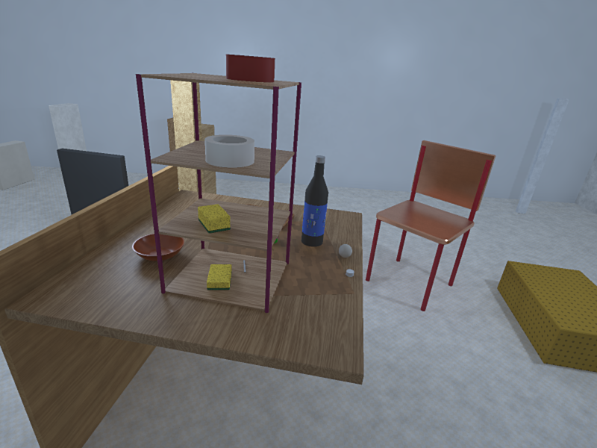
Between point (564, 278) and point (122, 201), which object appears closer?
point (122, 201)

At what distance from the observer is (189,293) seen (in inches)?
34.66

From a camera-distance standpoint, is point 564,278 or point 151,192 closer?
point 151,192

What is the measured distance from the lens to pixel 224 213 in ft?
2.75

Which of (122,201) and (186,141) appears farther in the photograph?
(186,141)

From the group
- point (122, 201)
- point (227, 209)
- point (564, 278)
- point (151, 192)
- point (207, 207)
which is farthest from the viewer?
point (564, 278)

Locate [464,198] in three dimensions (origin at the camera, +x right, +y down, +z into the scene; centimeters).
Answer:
(97.2, -15.1, 200.4)

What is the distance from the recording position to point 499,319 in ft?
6.33

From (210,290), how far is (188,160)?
1.126 feet

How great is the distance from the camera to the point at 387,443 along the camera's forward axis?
1.24 metres

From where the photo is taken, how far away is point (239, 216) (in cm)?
92.2

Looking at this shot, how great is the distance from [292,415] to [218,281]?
0.74 metres

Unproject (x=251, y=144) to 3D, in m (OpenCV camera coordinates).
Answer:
(-0.102, -0.173, 0.747)

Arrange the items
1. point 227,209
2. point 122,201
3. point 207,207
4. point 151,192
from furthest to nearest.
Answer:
point 122,201 → point 227,209 → point 207,207 → point 151,192

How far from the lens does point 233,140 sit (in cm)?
80.0

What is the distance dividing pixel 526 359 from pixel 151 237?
178.7cm

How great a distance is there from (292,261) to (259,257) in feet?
0.35

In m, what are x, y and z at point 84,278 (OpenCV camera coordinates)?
(-0.569, 0.146, 0.912)

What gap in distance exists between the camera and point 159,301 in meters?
0.85

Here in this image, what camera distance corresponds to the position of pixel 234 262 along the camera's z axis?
1.03m

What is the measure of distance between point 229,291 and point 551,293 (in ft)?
5.85

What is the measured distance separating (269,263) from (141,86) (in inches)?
17.60

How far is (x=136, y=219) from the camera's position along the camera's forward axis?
4.219 feet
